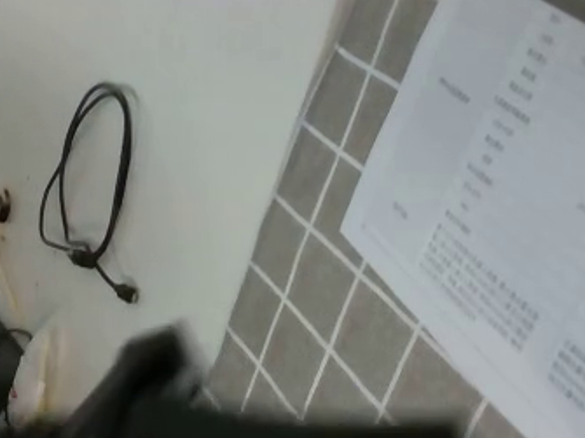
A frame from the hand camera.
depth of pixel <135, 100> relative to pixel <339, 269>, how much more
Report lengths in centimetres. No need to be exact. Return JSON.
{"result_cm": 21}
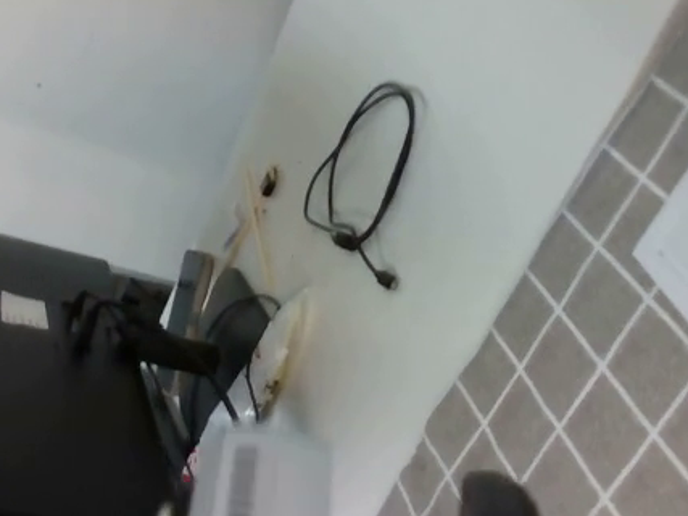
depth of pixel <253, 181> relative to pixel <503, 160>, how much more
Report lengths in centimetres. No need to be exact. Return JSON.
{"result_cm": 39}
